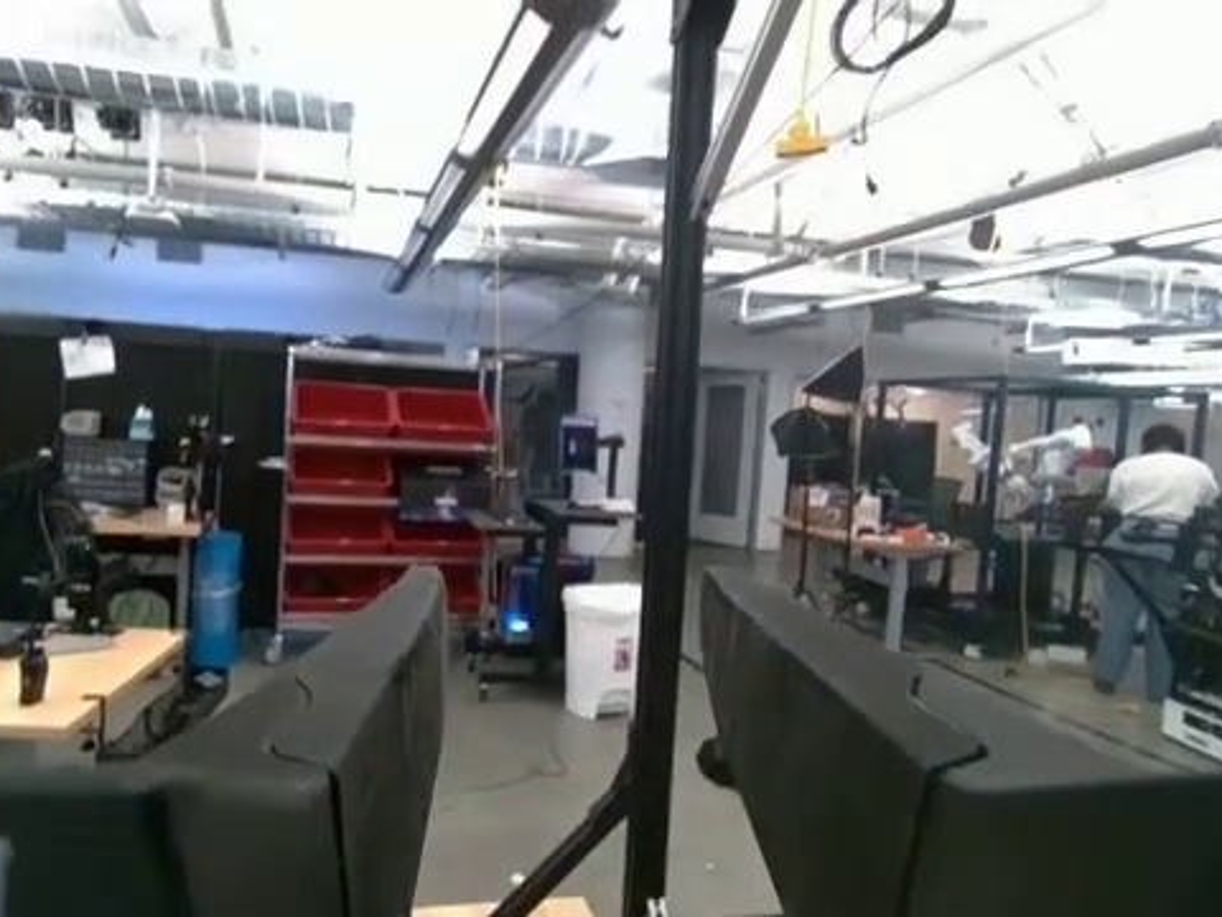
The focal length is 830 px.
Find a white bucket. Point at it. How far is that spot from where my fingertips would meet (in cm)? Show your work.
Where the fingertips would meet: pixel (582, 610), depth ≈ 11.0 cm
White bucket: pixel (604, 602), depth ≈ 411.9 cm
Forward = object depth − fingertip depth = 411.9 − 11.0 = 400.9 cm
Right of the fingertips ≈ 48.2 cm
Down from the fingertips ≈ 65.9 cm
Straight-line distance = √(forward² + right² + down²) = √(400.9² + 48.2² + 65.9²) = 409.1 cm
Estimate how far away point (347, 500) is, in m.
4.764
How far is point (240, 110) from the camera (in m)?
4.024
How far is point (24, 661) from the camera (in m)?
1.841
